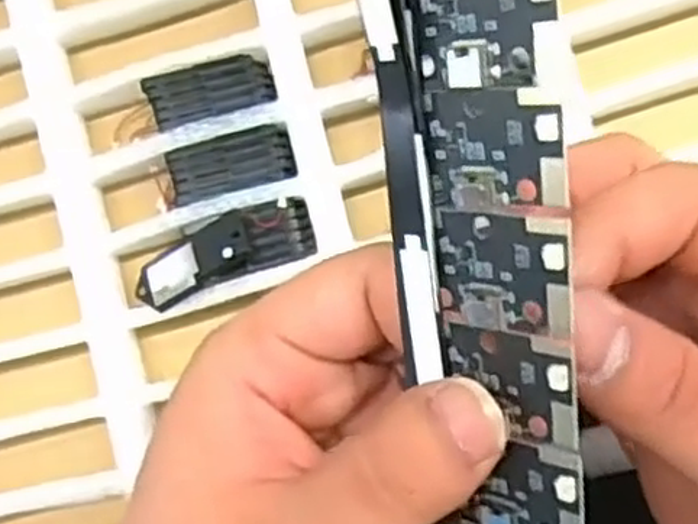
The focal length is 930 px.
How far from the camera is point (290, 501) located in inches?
7.18

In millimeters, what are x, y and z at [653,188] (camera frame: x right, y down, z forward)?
(61, -15, 191)

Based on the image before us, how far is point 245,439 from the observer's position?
200mm

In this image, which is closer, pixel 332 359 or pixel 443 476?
pixel 443 476

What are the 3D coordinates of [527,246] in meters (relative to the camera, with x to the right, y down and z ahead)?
(0.032, -0.003, 0.168)

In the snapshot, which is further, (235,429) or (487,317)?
(235,429)

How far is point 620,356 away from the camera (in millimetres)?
178

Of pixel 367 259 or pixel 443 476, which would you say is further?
pixel 367 259

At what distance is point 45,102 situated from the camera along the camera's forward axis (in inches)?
11.82

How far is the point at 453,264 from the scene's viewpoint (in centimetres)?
17.9

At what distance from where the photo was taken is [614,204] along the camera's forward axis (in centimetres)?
18.8

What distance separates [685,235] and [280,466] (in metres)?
0.096

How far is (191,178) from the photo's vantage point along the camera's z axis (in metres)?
0.299

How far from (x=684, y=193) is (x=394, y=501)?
0.085m

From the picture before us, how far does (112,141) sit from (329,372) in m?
0.150

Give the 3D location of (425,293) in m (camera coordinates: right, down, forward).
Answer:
(0.015, 0.006, 0.183)

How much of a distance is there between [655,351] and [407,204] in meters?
0.054

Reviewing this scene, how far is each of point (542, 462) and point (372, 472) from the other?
3.2 centimetres

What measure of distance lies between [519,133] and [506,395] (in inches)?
1.96

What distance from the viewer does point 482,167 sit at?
0.169 metres

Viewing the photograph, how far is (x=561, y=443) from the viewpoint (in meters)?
0.173
